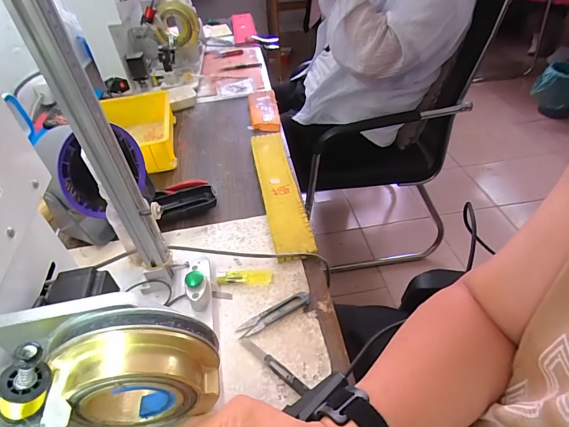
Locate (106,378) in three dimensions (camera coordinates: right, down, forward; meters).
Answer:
(-0.113, 0.105, 0.227)

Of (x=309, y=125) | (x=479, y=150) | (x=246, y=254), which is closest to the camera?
(x=246, y=254)

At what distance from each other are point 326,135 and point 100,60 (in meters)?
0.595

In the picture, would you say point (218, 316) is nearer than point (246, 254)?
Yes

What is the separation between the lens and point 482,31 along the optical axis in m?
0.914

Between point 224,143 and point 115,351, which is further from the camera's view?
point 224,143

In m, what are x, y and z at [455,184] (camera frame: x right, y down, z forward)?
(0.797, -0.137, 1.657)

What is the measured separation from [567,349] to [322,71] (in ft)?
2.844

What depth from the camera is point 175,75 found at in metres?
0.906

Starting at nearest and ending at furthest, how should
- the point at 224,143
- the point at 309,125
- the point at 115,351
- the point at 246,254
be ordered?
the point at 115,351
the point at 246,254
the point at 224,143
the point at 309,125

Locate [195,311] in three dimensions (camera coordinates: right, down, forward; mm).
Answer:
(-115, 125, 456)

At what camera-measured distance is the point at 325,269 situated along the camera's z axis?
0.526 m

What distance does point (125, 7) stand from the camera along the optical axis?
0.810m

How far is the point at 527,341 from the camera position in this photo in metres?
0.300

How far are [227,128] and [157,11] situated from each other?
0.345 meters

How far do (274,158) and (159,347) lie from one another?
50.2 centimetres

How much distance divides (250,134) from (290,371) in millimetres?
549

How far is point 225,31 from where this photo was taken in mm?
1219

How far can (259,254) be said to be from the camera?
1.729 ft

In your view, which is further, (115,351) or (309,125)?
(309,125)

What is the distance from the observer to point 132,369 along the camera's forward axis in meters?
0.231

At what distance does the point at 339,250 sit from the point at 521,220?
32.01 inches

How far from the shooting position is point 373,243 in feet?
5.213
